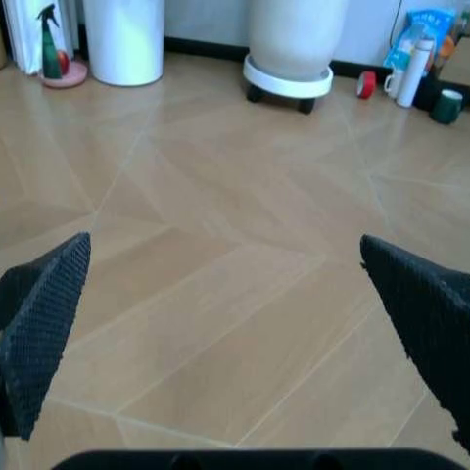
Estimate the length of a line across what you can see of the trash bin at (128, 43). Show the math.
Real span ≈ 33.0 cm
Edges: (88, 43), (163, 43)
Span in pixels = 163 − 88 = 75 px
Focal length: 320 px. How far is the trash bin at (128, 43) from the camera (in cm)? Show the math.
Distance from the camera = focal length × real span / span in pixels = 320 × 33.0 / 75 = 140.8 cm
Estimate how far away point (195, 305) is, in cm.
67.6
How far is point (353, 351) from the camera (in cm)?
63.1
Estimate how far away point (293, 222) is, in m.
0.877
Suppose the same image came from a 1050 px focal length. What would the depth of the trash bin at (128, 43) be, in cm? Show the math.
Distance from the camera = focal length × real span / span in pixels = 1050 × 33.0 / 75 = 462.0 cm
